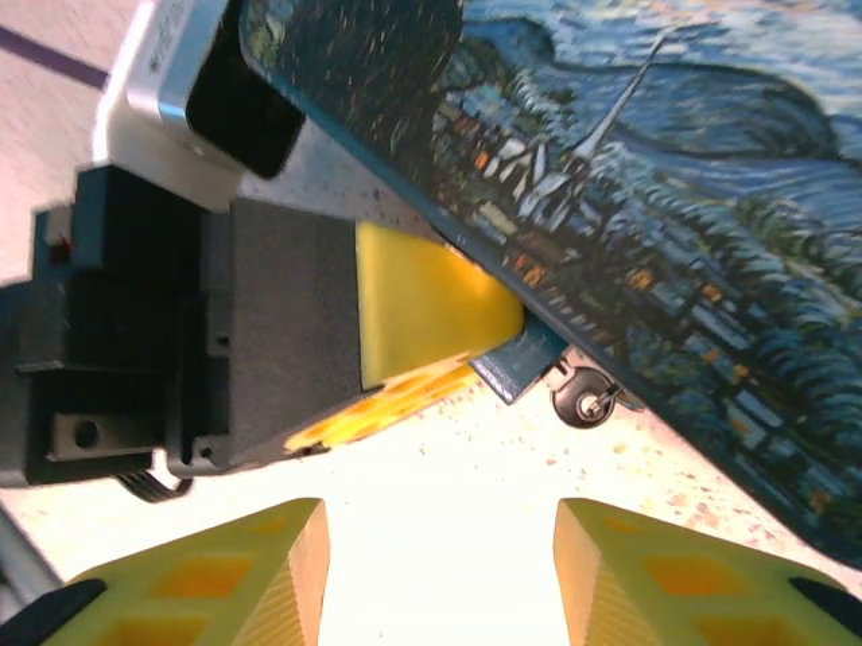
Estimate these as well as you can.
The fingertips will meet the padlock after a gripper-frame move of two centimetres to the right, one centimetre up and four centimetres forward.
The TCP, moving up or down in the tool frame to center on the box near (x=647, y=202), needs to go five centimetres up.
Centering the tool tip on the box calls for a sideways translation of three centimetres to the right.
